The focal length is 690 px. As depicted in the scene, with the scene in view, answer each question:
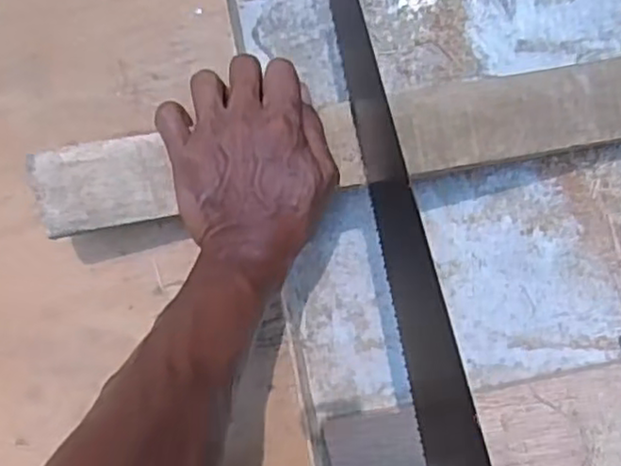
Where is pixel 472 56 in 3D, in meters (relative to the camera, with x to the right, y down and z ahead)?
(0.124, -0.135, 0.531)

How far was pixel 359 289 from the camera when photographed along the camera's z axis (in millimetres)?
542

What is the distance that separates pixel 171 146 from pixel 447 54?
236mm

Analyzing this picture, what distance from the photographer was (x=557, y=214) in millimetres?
527

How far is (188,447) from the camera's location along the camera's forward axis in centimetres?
28.7

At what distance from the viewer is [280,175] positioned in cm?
40.5

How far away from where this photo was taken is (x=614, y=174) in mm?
519

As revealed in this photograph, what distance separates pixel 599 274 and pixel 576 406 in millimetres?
102

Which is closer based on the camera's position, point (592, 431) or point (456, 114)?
point (456, 114)

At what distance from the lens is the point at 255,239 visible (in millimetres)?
407

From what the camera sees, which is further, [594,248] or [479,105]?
[594,248]

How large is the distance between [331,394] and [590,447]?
7.98 inches

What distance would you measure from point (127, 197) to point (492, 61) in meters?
0.292

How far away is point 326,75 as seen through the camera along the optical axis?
0.538 metres

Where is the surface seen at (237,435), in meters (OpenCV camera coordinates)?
(-0.051, 0.141, 0.474)

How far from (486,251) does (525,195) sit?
5.2 cm

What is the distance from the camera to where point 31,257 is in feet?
1.614

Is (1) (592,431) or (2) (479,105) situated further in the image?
(1) (592,431)

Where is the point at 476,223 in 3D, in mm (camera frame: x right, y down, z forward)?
(129, -7, 532)

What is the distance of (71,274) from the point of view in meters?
0.492

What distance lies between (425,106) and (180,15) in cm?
17.6
